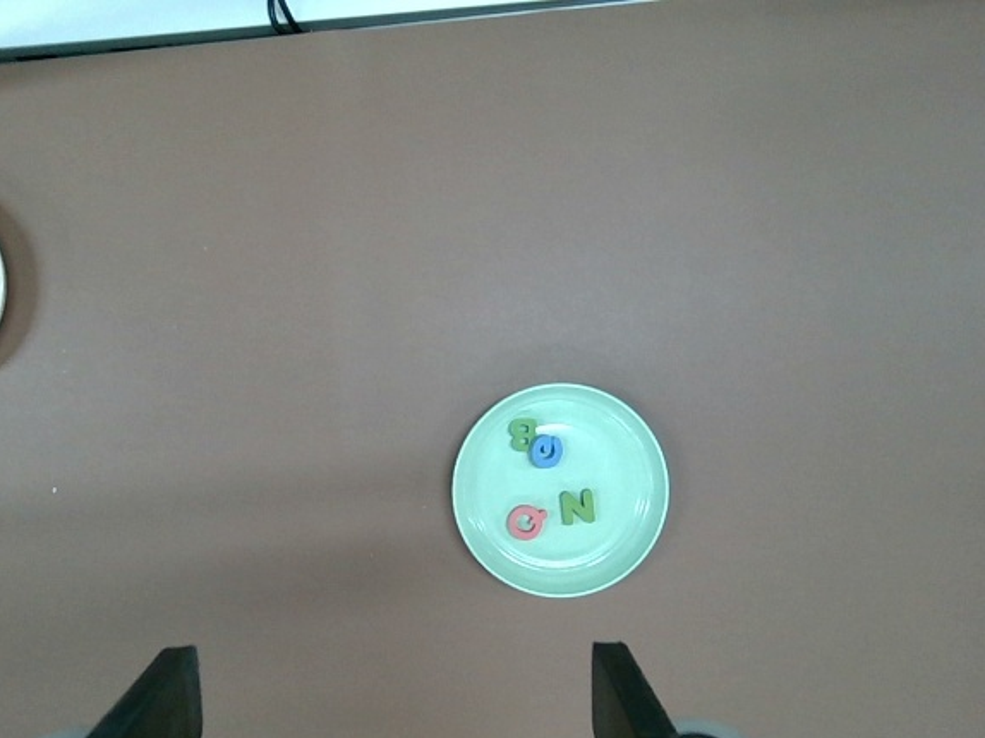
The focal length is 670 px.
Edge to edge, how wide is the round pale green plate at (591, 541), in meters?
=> Somewhere near 0.199 m.
